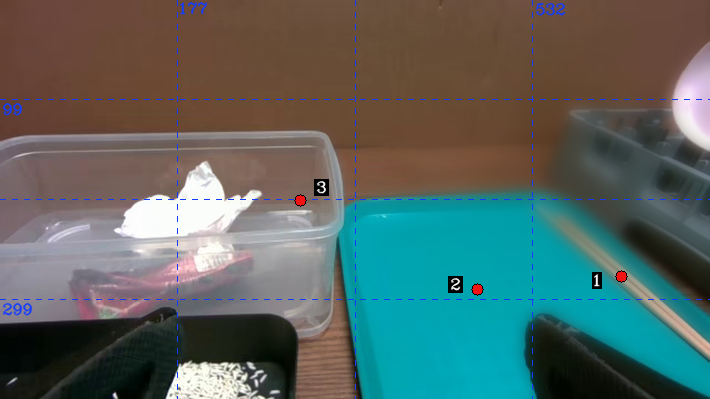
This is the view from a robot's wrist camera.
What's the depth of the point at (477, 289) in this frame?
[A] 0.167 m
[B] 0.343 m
[B] 0.343 m
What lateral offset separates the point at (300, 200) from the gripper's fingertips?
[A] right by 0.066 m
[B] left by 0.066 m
[B] left by 0.066 m
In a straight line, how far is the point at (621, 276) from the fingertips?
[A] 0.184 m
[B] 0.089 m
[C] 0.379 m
[C] 0.379 m
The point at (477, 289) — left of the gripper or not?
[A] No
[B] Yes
[A] No
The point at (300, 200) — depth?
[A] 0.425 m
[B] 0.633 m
[A] 0.425 m
